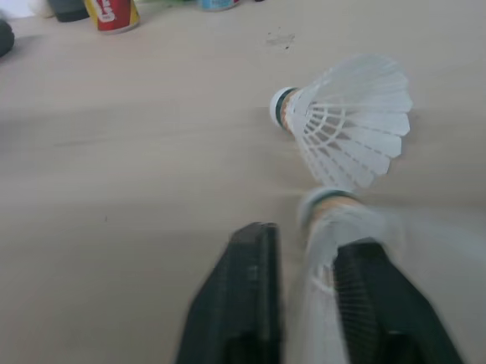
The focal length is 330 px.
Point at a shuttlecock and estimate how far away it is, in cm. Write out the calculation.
Position in the image: (347, 120)
Edge pixels: (300, 148), (410, 99)
Size in pixels = √((410 − 300)² + (148 − 99)²) = 120 px
Actual size ≈ 6.2 cm
Depth = focal length × actual size / size in pixels = 330 × 6.2 / 120 = 17.1 cm
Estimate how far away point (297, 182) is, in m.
0.179
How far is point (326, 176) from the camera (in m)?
0.169
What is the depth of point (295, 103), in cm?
18.0
